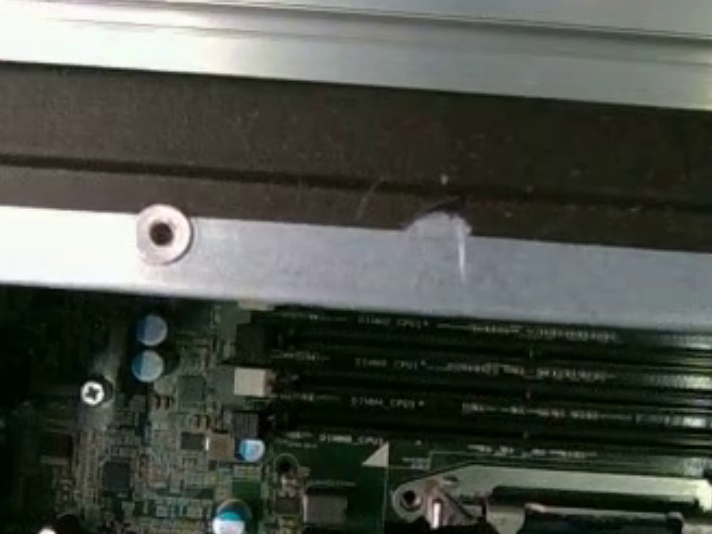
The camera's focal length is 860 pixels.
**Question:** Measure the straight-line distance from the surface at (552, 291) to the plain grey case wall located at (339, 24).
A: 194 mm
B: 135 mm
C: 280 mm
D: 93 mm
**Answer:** A

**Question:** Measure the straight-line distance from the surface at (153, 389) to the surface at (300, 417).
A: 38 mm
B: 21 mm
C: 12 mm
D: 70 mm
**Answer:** A

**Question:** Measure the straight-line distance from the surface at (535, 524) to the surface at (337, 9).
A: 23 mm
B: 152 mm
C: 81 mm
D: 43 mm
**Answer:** B

